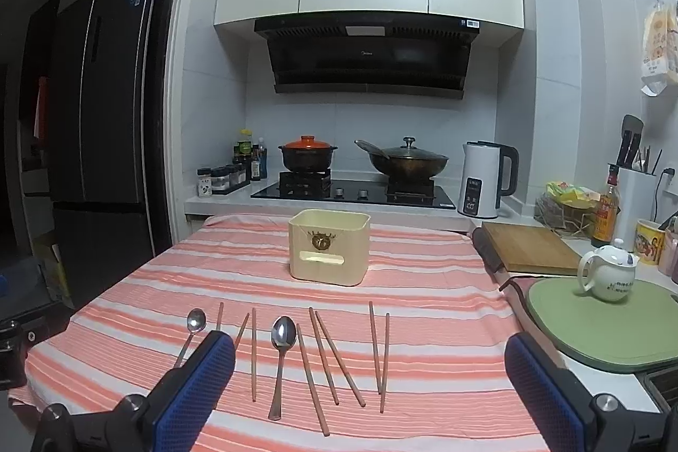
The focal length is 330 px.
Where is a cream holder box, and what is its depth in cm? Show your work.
Position in the image: (329, 253)
Edge pixels: (289, 242), (369, 251)
Apparent size = √((369 - 289)² + (251 - 242)²) = 81 px
Actual size ≈ 16.9 cm
Depth = focal length · actual size / apparent size = 330 · 16.9 / 81 = 68.9 cm
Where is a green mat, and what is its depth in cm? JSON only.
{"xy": [622, 332], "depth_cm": 37.9}
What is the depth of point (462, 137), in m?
1.50
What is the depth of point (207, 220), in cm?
104.0
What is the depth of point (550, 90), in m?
0.94
